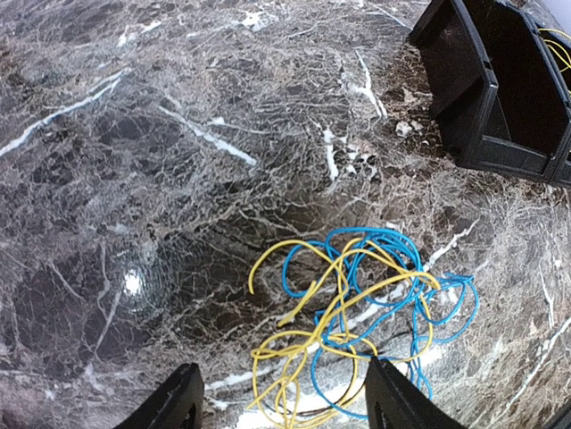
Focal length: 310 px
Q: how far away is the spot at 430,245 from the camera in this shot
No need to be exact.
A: Close to 0.21 m.
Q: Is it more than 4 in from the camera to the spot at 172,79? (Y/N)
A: Y
